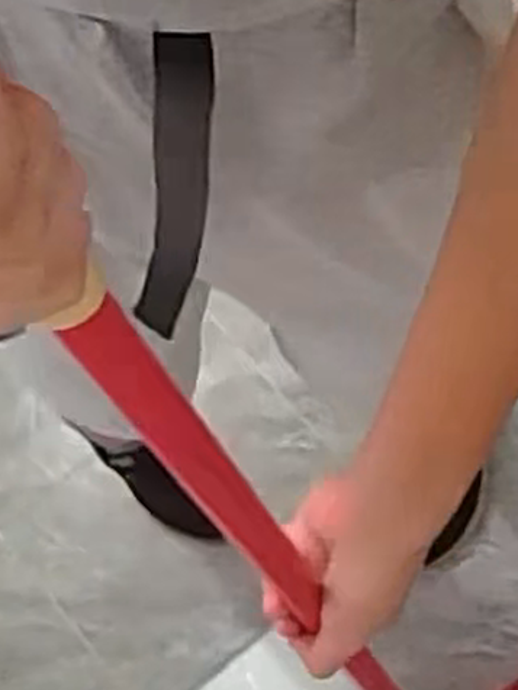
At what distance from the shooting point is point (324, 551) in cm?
57.1

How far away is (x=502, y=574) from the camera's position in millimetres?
1366

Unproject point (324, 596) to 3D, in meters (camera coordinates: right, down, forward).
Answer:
(0.033, 0.127, 0.550)

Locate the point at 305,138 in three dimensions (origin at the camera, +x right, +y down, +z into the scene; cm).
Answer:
(2.3, -9.8, 54.0)

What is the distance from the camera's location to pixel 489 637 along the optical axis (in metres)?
1.347

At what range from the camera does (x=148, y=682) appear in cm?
138.9

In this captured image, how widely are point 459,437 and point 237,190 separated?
17.0 centimetres

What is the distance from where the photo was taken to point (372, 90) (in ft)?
1.730

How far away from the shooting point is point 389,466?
51.5 cm

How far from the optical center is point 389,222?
24.06 inches

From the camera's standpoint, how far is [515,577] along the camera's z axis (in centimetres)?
136.1

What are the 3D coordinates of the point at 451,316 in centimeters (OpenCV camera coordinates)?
(8.4, -1.2, 48.0)

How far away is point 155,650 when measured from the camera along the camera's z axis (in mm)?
1397
